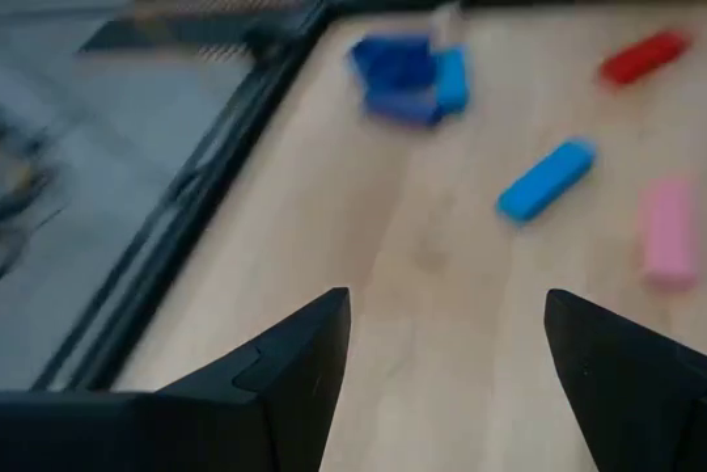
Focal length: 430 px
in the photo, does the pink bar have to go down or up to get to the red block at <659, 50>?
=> up
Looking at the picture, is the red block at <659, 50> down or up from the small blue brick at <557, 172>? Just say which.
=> up
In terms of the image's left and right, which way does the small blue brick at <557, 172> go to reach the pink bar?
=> right
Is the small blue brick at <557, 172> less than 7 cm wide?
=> yep
